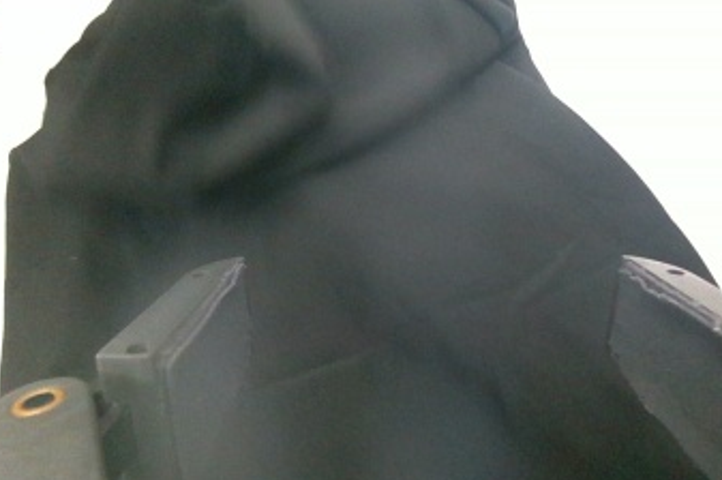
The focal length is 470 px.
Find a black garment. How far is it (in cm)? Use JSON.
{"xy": [335, 138], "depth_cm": 17.3}
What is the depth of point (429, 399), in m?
0.115
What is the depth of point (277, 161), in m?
0.172
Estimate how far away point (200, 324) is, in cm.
7.4
